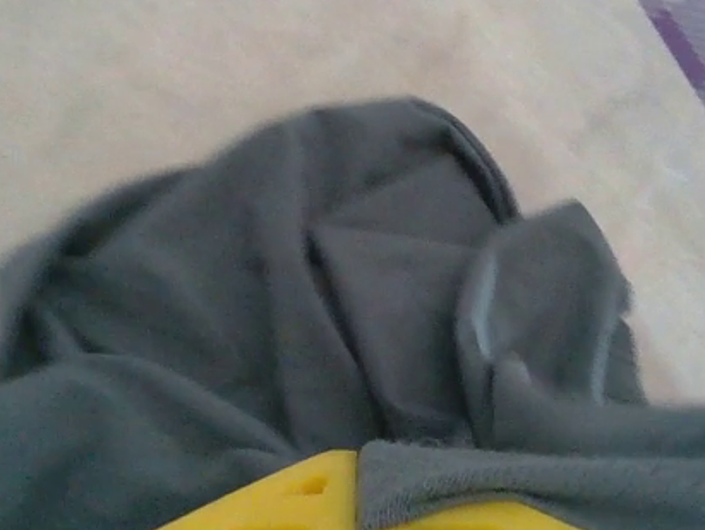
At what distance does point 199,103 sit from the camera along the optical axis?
342 mm

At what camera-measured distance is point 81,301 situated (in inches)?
10.52

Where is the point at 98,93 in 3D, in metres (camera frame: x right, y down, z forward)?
(-0.121, -0.082, 0.317)

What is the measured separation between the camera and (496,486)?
7.8 centimetres

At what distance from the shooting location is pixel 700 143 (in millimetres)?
575

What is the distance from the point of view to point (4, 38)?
30.3 cm

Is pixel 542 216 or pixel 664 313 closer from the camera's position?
pixel 542 216

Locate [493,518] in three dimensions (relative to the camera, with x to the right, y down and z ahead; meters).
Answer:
(0.015, 0.027, 0.072)

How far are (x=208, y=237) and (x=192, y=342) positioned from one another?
48mm

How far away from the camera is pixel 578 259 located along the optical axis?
337mm

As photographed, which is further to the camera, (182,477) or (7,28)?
(7,28)

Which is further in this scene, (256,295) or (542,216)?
(542,216)

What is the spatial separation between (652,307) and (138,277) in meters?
0.35

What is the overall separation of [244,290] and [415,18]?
0.821 ft

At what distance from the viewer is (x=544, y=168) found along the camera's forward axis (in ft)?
1.50

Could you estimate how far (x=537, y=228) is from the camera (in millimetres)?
341

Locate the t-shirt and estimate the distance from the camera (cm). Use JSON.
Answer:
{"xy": [244, 285], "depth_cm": 30.0}

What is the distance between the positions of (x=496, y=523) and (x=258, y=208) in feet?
0.82
